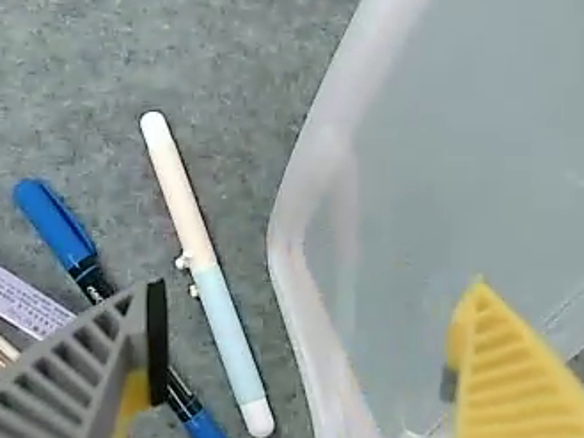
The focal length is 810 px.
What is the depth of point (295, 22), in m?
0.39
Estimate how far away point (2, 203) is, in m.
0.33
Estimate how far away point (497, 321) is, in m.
0.12
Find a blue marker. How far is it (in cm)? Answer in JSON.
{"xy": [45, 210], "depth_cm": 32.1}
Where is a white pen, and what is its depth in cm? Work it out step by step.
Pixel: (197, 256)
Edges: (143, 114), (261, 437)
Apparent size = sqrt((261 - 143)**2 + (437 - 114)**2) = 344 px
Physical size ~ 14.2 cm
Distance = focal length * physical size / apparent size = 810 * 14.2 / 344 = 33.4 cm
